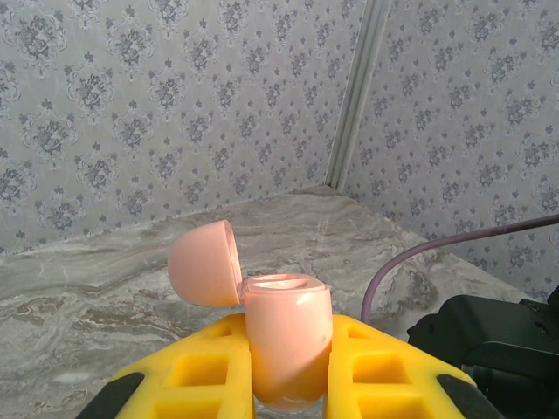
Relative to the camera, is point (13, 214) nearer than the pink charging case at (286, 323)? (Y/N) N.
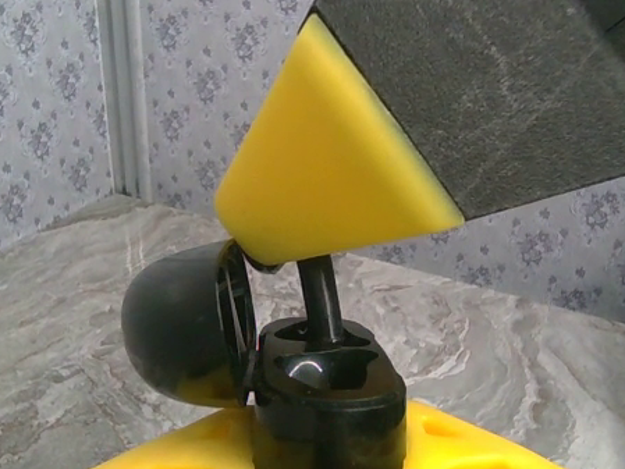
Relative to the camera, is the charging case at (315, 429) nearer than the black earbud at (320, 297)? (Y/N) Y.
